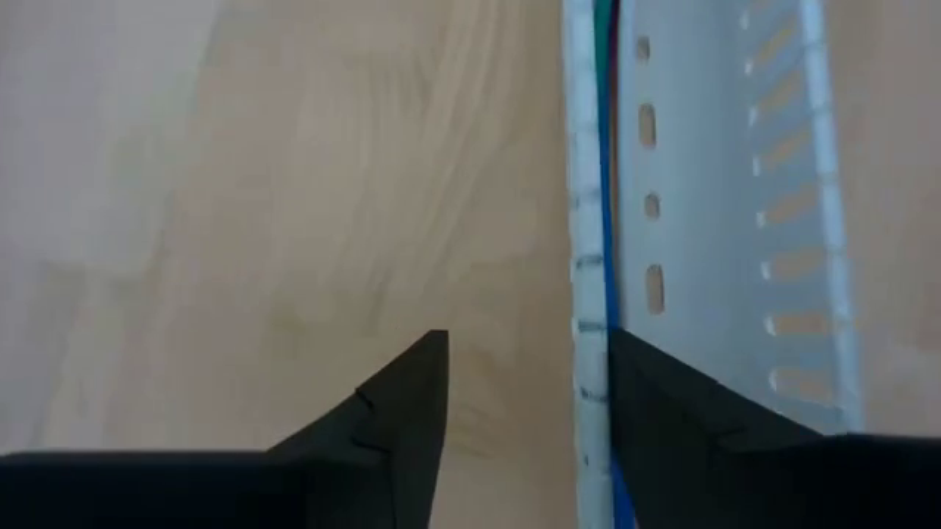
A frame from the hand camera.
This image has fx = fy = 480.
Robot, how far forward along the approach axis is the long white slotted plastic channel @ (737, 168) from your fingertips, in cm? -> The long white slotted plastic channel @ (737, 168): 4.2 centimeters.
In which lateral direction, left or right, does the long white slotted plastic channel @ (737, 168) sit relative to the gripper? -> Right, no doubt.
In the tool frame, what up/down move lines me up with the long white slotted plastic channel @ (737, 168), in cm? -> The gripper's vertical error to the long white slotted plastic channel @ (737, 168), expressed in its own frame, is 3.6 centimeters up.
